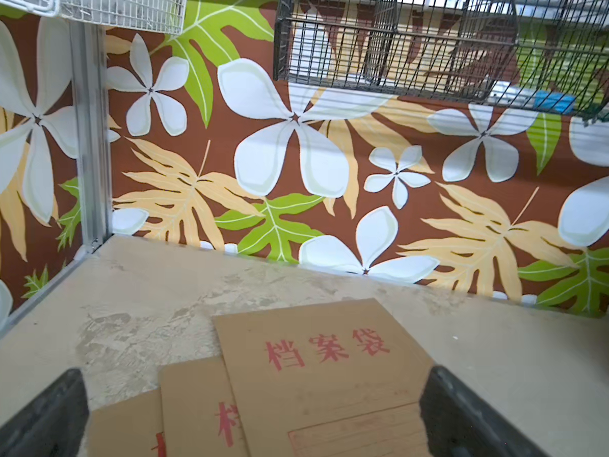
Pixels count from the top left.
To have my jaws aim straight at the top file bag at (x=329, y=401), which way in my camera view: up or down? Down
which way to nudge the arm for the top file bag at (x=329, y=401), left or right Right
By how much should the gripper move forward to bring its tips level with the top file bag at (x=329, y=401) (inches)? 6.0 inches
